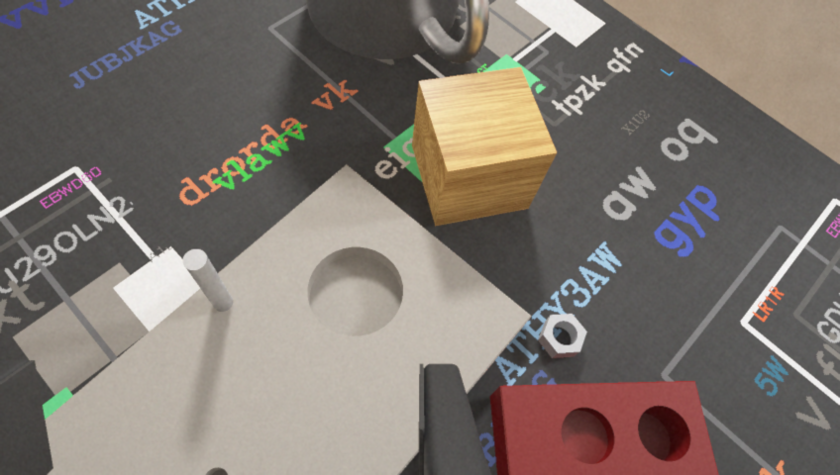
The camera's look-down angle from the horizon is 63°.
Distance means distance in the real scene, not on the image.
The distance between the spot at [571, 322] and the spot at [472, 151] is 3 in.
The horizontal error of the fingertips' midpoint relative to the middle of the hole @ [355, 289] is 3 in.
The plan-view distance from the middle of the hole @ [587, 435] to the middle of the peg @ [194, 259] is 6 in.
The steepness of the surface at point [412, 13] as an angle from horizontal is 86°.
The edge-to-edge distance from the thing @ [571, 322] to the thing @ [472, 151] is 2 in.
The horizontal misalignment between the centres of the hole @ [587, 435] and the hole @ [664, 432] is 1 in.
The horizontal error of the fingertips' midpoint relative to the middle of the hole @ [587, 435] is 4 in.
